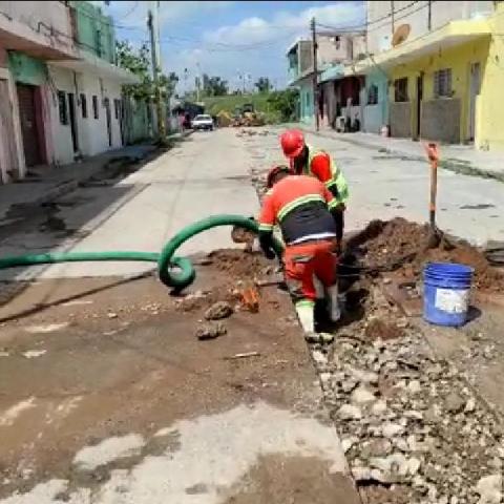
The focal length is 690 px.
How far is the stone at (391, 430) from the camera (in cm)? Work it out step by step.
Opposite edges: (381, 431), (404, 427)
True size: about 12.5 cm
Apparent size = sqrt((404 - 381)^2 + (431 - 427)^2) = 23 px
Depth = focal length * true size / apparent size = 690 * 12.5 / 23 = 375.0 cm
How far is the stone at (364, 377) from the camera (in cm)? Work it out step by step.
Opposite edges: (348, 372), (378, 380)
True size: about 20.7 cm
Apparent size = sqrt((378 - 348)^2 + (380 - 372)^2) = 31 px
Depth = focal length * true size / apparent size = 690 * 20.7 / 31 = 460.7 cm
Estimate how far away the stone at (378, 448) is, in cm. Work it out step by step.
Opposite edges: (360, 449), (391, 447)
True size: about 15.9 cm
Apparent size = sqrt((391 - 360)^2 + (449 - 447)^2) = 31 px
Depth = focal length * true size / apparent size = 690 * 15.9 / 31 = 353.9 cm
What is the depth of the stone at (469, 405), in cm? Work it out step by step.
Opposite edges: (471, 397), (466, 412)
True size: about 9.3 cm
Apparent size = sqrt((471 - 466)^2 + (412 - 397)^2) = 16 px
Depth = focal length * true size / apparent size = 690 * 9.3 / 16 = 401.1 cm
